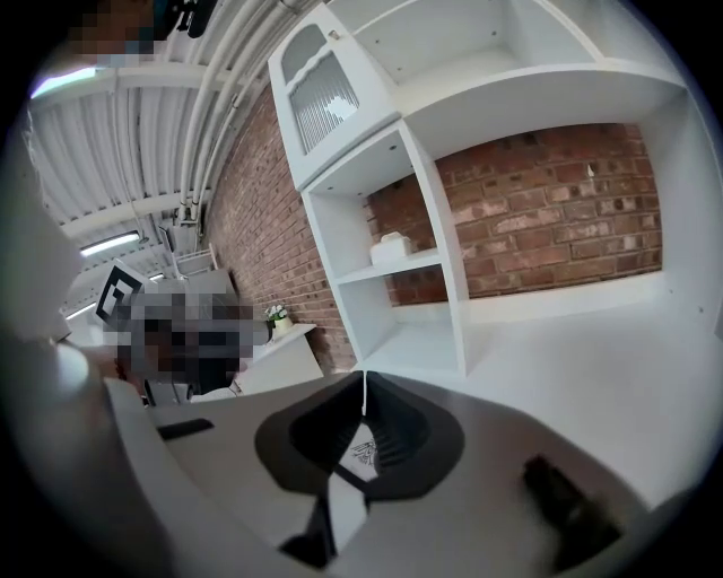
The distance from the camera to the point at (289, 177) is 829 mm.
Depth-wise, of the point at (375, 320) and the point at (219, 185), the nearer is the point at (375, 320).
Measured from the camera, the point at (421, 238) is 571 mm away.
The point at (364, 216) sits 562 mm from the camera.
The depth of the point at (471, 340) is 408 mm.
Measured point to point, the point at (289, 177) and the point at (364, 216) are 634 mm apart.
